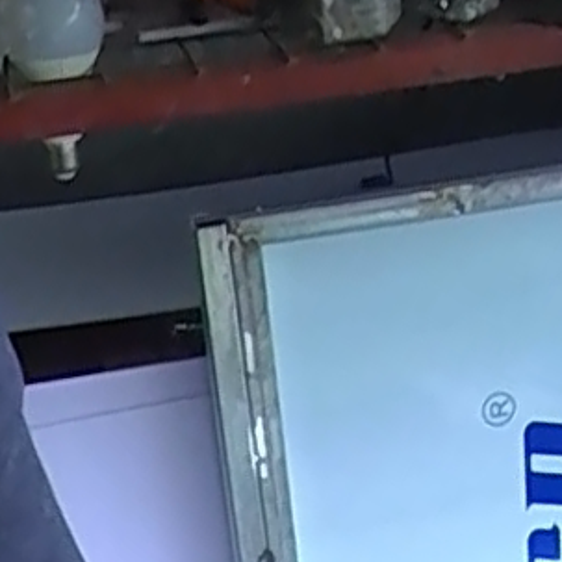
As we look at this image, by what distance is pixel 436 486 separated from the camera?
2.584 feet

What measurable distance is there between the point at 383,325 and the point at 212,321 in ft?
0.418

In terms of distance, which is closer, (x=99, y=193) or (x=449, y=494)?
(x=99, y=193)

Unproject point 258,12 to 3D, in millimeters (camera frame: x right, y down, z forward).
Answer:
(-15, -174, 683)

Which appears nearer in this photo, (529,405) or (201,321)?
(201,321)

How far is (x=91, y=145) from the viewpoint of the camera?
2.207 ft

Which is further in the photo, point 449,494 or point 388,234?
point 449,494

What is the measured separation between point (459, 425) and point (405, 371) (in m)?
0.062

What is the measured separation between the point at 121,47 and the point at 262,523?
334 mm

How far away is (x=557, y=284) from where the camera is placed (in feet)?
2.223

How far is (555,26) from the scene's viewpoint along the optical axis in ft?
2.313

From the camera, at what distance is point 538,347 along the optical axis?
2.326ft

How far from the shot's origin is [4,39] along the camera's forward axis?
56.6cm

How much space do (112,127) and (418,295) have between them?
0.753ft

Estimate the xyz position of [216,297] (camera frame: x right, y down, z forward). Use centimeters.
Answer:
(-4.1, 1.1, 65.4)

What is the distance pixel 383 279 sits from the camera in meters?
0.687

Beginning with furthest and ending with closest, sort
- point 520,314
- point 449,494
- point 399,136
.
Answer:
point 449,494
point 520,314
point 399,136

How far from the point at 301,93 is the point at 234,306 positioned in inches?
5.44

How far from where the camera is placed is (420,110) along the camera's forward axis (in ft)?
2.005

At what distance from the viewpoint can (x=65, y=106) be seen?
677mm

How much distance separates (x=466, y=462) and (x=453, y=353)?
101 mm

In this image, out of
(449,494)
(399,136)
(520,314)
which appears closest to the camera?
(399,136)

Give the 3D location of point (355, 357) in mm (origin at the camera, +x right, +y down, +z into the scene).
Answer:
(53, 54, 742)
